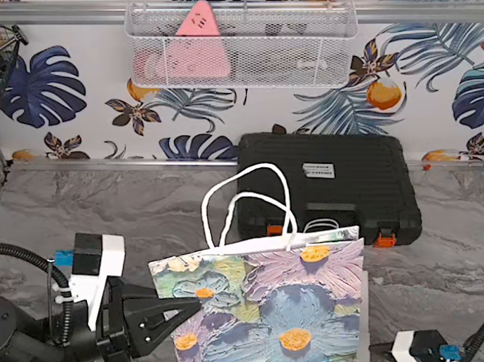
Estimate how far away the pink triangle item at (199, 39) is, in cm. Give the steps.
Actual size: about 13.3 cm
Edges: (199, 0), (199, 78)
Apparent size = 78 - 0 = 78 px
Focal length: about 520 px
Depth = focal length * actual size / apparent size = 520 * 13.3 / 78 = 88.7 cm
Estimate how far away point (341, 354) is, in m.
0.625
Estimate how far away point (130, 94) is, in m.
1.131
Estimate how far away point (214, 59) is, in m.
0.892
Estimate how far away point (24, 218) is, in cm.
115.2
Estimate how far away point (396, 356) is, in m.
0.667
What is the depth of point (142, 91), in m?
1.131
